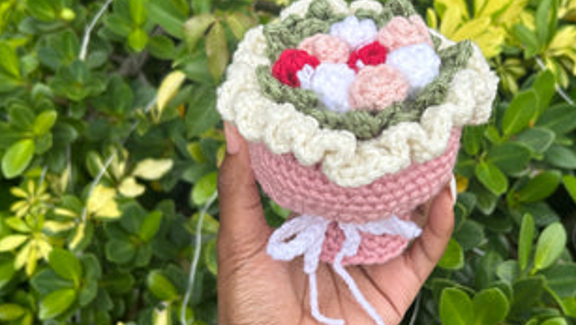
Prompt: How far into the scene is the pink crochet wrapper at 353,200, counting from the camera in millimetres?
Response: approx. 354 millimeters

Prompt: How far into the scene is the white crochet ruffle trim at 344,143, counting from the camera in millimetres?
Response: approx. 333 millimeters

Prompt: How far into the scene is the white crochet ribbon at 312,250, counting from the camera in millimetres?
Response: approx. 389 millimeters

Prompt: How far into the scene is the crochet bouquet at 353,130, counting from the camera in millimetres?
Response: approx. 348 millimeters

